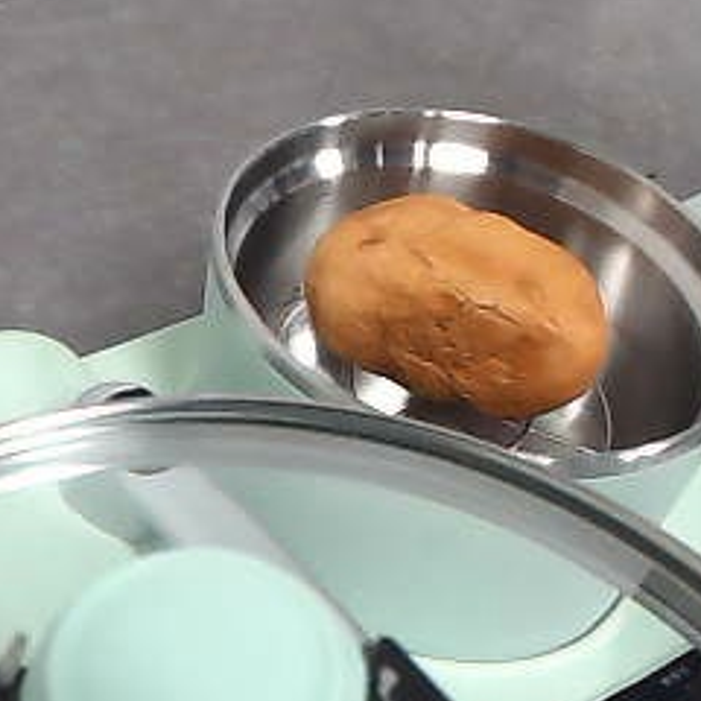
What would you say the width of the orange-brown potato at (460,305) is (m)? Leave out the unit.
0.059
What's your best estimate of how long the orange-brown potato at (460,305) is (m)? Leave out the unit.
0.092
Please report the distance between the lens and the orange-brown potato at (460,305). Answer in m. Leave out the unit.
0.383
